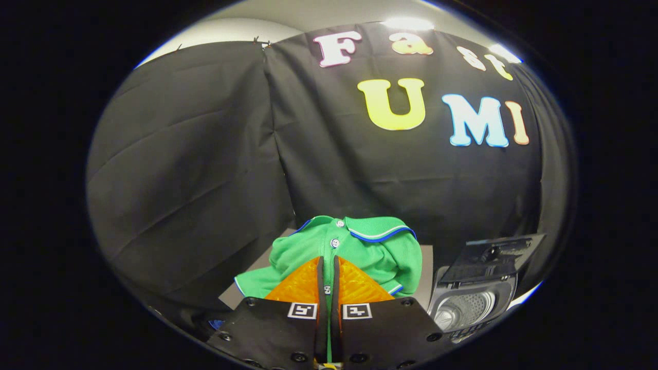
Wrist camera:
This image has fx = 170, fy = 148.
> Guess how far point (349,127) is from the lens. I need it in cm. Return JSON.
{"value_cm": 76.7}
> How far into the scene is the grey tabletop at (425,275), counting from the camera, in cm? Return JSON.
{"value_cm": 26.5}
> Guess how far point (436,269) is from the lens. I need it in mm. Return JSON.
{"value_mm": 956}
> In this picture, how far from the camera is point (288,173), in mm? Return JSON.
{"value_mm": 870}
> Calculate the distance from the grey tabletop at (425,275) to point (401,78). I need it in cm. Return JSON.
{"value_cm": 91.7}
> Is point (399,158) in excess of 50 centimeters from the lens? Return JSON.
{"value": true}
